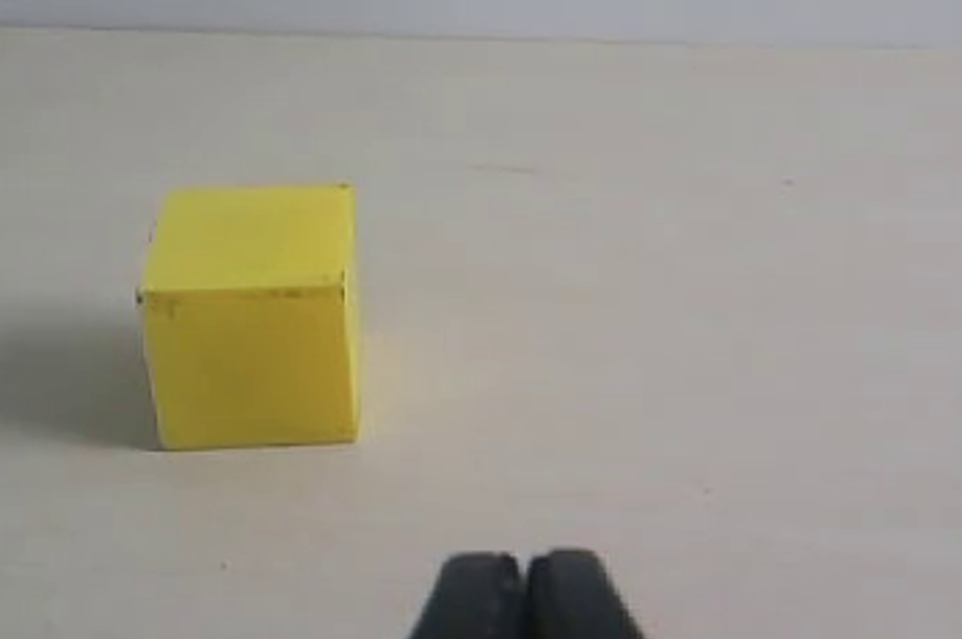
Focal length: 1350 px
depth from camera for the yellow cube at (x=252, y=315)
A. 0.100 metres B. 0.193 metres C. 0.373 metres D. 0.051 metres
C
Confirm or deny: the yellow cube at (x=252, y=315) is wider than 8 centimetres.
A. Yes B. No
B
